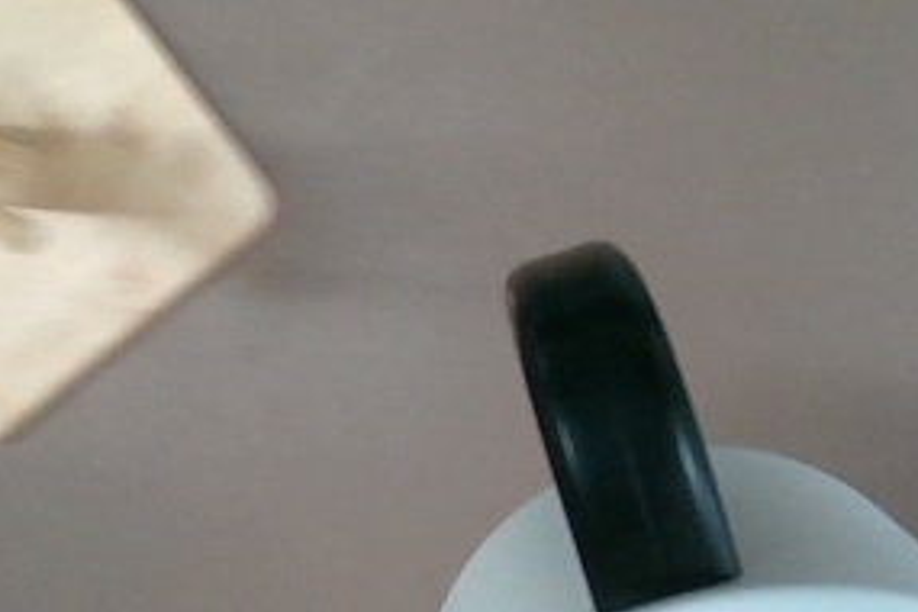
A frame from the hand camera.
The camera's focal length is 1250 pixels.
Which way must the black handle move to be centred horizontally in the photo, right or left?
left
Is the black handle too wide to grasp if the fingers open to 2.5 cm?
no
